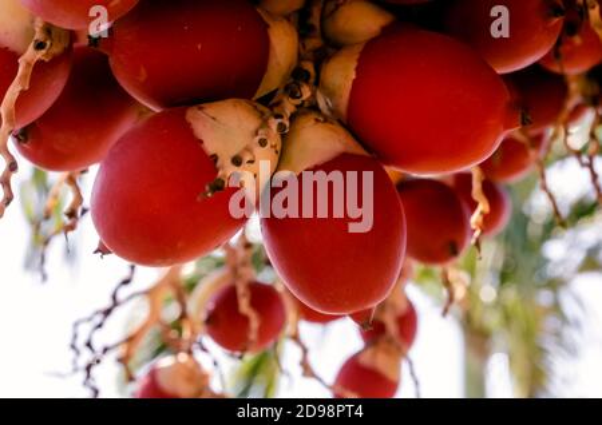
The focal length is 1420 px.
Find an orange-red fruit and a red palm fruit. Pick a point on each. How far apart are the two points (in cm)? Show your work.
Orange-red fruit: at (427, 102), depth ≈ 32.8 cm
Red palm fruit: at (333, 219), depth ≈ 31.8 cm
Offset in the image plane ≈ 3.5 cm
Depth offset = 32.8 - 31.8 = 1.0 cm
Straight-line distance = sqrt(offset in the image plane^2 + depth offset^2) = sqrt(3.5^2 + 1.0^2) = 3.6 cm
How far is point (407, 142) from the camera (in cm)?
32.8
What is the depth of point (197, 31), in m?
0.33
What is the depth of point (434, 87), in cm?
32.9
